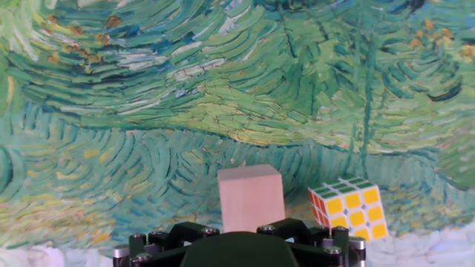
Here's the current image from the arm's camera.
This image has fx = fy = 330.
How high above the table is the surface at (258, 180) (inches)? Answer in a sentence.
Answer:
Its height is 2.2 inches.
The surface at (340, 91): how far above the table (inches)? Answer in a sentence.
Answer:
It's 0.0 inches up.
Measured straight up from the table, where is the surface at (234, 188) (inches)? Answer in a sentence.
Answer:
It's 2.2 inches up.
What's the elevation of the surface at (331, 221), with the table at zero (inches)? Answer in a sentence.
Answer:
Its height is 2.1 inches.
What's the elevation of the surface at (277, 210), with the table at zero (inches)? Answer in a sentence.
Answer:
Its height is 2.2 inches.
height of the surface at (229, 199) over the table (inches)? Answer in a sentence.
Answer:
It's 2.2 inches up.
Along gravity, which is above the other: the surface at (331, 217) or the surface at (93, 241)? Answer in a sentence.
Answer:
The surface at (331, 217) is higher.
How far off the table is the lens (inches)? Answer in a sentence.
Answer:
It's 14.2 inches up.
